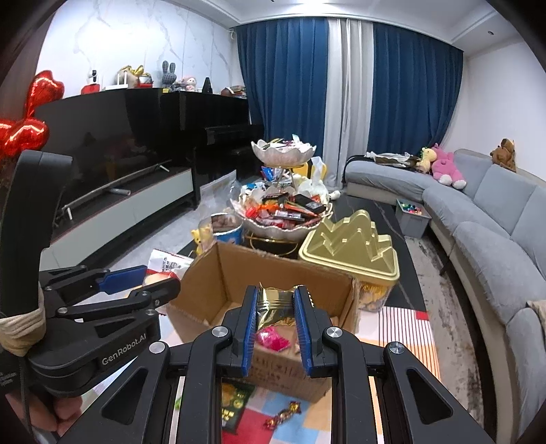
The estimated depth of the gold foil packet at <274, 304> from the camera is 4.5 in.
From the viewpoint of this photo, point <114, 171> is 45.8 in away.
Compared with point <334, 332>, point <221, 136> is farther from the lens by 64.4 in.
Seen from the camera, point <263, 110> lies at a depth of 94.1 in.
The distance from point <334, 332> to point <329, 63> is 110.7 in.
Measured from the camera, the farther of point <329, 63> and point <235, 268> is point <329, 63>.
